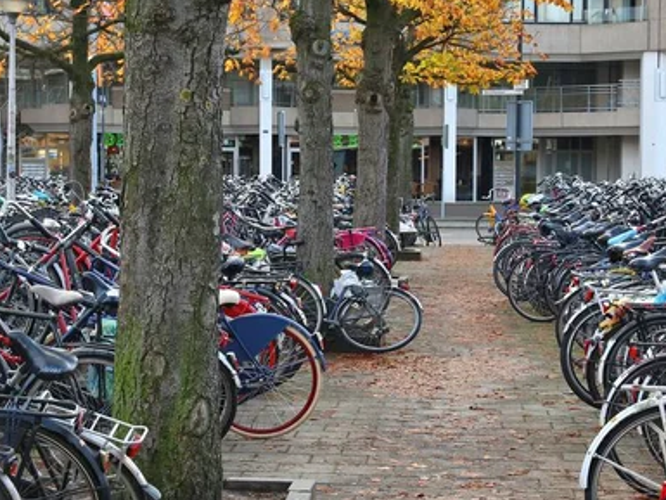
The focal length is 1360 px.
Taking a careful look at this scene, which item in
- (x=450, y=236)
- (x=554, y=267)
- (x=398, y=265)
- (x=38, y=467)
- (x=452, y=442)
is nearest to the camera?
(x=38, y=467)

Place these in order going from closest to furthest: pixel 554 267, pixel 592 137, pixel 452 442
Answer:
pixel 452 442 < pixel 554 267 < pixel 592 137

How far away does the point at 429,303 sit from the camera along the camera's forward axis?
16.3 metres

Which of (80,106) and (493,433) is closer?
(493,433)

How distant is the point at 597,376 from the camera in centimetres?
808

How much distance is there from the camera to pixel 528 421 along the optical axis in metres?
8.89

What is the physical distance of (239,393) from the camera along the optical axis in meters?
7.88

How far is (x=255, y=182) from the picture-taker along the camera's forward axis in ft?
75.2

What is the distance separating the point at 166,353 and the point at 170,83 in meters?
1.13

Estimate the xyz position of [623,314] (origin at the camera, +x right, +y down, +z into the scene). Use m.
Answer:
(1.64, 0.36, 7.63)

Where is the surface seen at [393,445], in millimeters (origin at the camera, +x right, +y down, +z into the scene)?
(362, 1168, 8127)

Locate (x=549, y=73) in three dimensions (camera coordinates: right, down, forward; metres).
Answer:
(8.60, -7.02, 54.10)

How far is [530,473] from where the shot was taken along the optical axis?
24.1 feet

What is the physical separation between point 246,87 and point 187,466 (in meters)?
52.2

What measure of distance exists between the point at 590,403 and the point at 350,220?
10.0m

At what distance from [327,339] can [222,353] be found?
4.28 metres

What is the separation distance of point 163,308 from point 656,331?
3070mm

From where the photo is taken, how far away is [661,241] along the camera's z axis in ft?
38.0

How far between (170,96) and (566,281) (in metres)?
7.78

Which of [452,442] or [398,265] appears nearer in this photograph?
[452,442]

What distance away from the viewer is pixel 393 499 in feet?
22.2

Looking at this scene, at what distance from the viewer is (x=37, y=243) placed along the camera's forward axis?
10922 millimetres

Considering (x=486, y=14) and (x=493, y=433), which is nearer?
(x=493, y=433)
